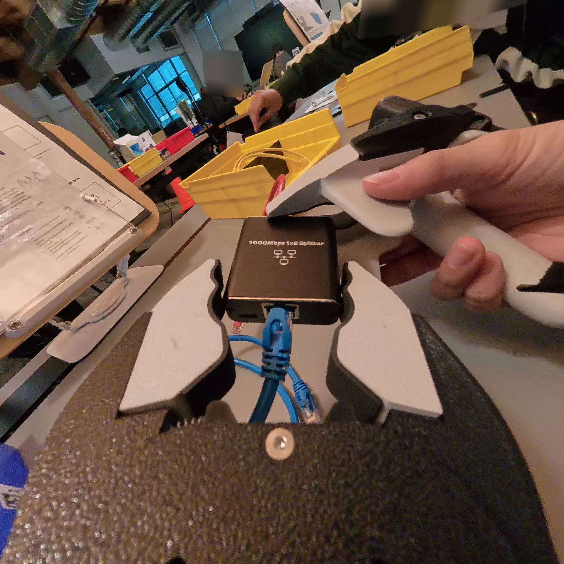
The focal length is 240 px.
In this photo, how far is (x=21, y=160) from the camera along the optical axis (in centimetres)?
35.0

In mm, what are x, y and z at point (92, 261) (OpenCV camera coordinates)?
(-278, -30, 347)

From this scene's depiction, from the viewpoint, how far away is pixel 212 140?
370.2 centimetres

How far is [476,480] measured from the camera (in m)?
0.047

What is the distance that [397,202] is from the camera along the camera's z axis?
119 mm

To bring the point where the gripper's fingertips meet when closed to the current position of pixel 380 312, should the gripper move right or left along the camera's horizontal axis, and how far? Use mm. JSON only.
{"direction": "right", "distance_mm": 37}

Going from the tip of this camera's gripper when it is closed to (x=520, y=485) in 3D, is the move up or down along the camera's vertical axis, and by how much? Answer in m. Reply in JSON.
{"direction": "down", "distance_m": 0.051}

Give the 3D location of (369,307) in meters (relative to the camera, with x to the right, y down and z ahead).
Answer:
(0.034, 0.010, 0.091)

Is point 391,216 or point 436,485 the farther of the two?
point 391,216

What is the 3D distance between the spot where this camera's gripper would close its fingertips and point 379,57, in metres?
0.852

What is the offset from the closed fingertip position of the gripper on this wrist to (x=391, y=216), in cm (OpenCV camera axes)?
(5.2, -2.0, -3.1)

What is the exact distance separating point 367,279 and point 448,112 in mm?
101

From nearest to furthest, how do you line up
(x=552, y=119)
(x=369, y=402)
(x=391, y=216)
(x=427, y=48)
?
1. (x=369, y=402)
2. (x=391, y=216)
3. (x=427, y=48)
4. (x=552, y=119)

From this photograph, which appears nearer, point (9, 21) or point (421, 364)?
point (421, 364)

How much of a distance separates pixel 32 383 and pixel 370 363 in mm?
561

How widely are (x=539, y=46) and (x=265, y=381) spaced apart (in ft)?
3.793

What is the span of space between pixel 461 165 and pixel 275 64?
14.773 ft

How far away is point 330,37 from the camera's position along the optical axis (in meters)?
0.653

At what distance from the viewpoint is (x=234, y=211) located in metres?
0.500

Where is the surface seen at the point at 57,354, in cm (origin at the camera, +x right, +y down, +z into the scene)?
(-39.6, 12.7, 41.8)

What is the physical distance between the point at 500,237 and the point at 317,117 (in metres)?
0.442

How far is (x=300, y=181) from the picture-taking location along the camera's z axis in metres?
0.124

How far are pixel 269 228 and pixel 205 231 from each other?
463 millimetres

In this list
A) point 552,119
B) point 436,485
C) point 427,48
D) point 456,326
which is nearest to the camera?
point 436,485

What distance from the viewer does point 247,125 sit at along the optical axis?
314.2 cm

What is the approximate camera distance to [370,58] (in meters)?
0.682

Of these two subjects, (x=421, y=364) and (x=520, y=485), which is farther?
(x=421, y=364)
